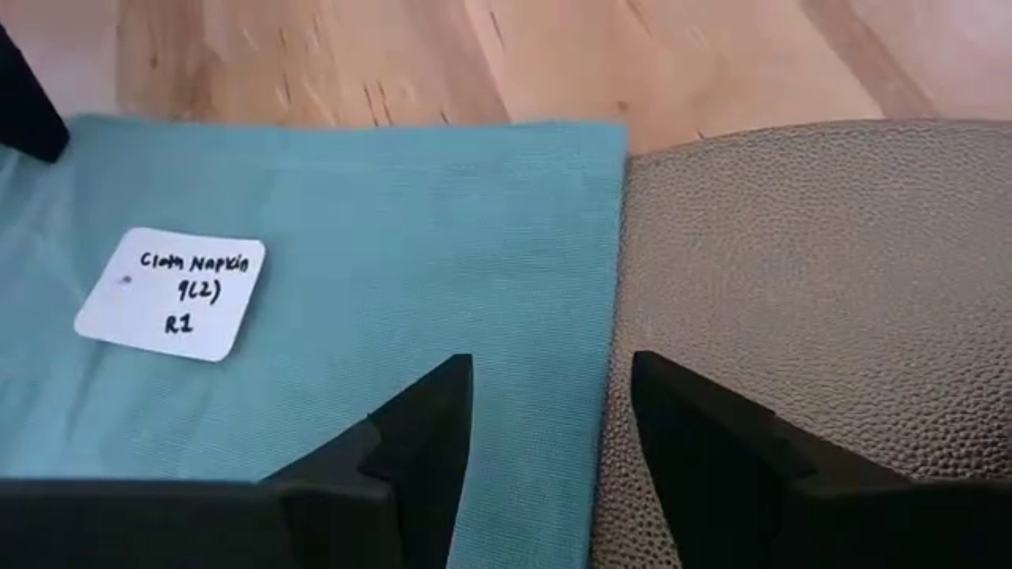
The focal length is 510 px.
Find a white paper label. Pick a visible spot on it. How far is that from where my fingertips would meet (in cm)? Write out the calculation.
Where the fingertips would meet: at (557, 379), depth: about 11.0 cm
White paper label: at (171, 296), depth: about 14.8 cm
Ahead = object depth - fingertip depth = 14.8 - 11.0 = 3.8 cm
Right of the fingertips: about -10.9 cm
Down from the fingertips: about -1.7 cm
Total distance = sqrt(ahead^2 + right^2 + down^2) = sqrt(3.8^2 + (-10.9)^2 + (-1.7)^2) = 11.7 cm
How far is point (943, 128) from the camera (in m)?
0.123
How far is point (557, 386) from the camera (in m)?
0.119
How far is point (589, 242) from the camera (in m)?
0.131
